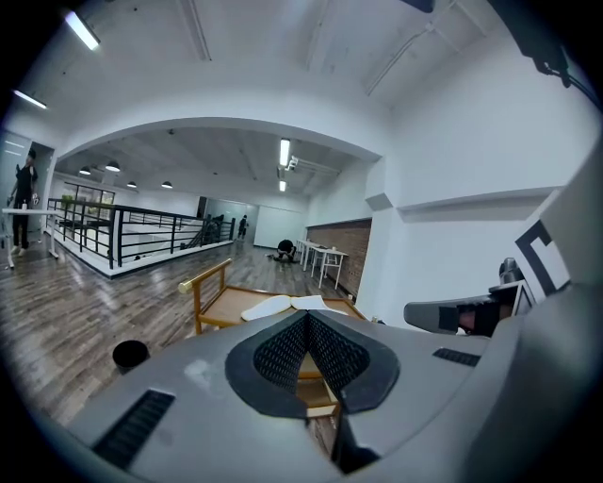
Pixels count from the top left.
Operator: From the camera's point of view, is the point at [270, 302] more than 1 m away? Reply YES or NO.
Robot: NO.
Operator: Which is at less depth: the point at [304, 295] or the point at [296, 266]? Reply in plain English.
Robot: The point at [304, 295] is closest.
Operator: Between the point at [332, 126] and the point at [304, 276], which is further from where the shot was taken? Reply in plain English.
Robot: The point at [304, 276] is further away.
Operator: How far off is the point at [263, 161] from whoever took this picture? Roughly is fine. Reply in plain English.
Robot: I'd estimate 4.1 m.
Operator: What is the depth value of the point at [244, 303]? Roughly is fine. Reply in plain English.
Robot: Depth: 0.6 m.
